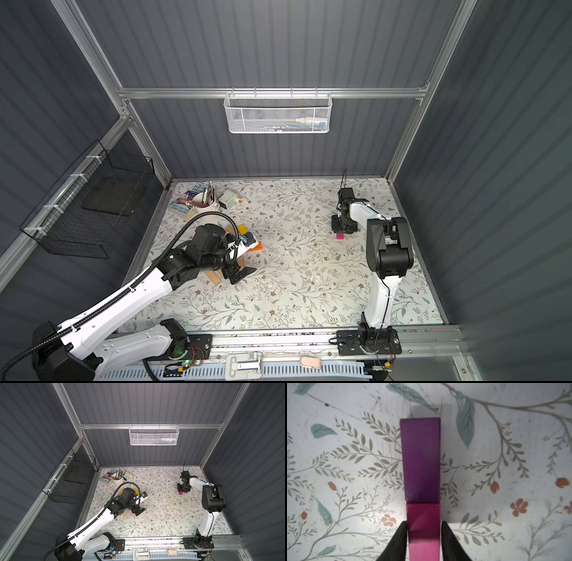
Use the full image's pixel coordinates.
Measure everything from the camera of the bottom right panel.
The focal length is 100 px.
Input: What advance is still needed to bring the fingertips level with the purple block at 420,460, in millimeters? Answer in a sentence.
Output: Along where the gripper points, the separation between its tips and the purple block at 420,460 is 8 mm.
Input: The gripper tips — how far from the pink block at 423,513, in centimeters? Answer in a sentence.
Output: The pink block at 423,513 lies roughly 2.1 cm from the fingertips.
